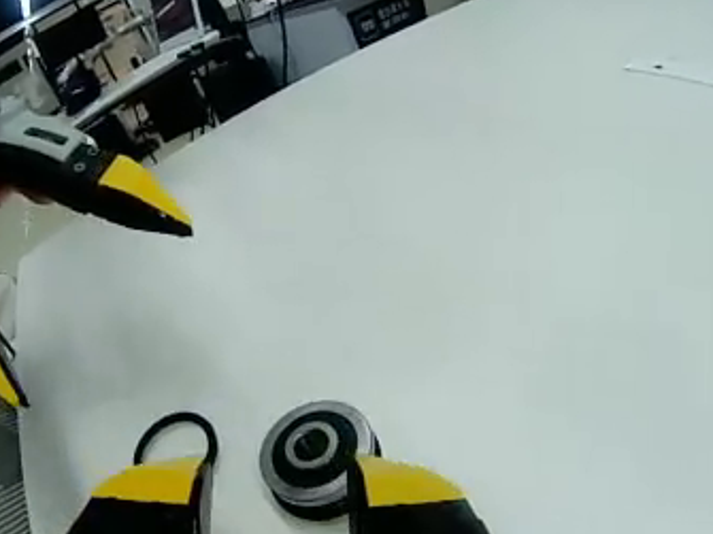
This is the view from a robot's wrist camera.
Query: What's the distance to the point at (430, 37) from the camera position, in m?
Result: 0.630 m
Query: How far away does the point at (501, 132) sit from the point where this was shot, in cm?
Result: 32.5 cm
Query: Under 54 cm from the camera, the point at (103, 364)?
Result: yes
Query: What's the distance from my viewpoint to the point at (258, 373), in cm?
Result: 21.0 cm
